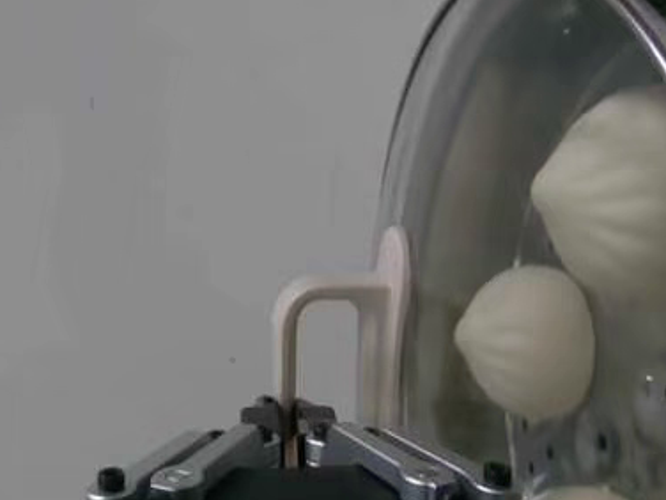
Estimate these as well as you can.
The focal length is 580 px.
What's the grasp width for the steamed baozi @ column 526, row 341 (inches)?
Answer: It measures about 2.4 inches.
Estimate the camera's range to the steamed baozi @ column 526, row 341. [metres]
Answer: It's roughly 0.272 metres from the lens.
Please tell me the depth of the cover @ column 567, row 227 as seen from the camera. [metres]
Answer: That's 0.225 metres.
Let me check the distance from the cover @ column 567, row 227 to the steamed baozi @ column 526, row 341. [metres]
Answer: Around 0.068 metres, point to point.
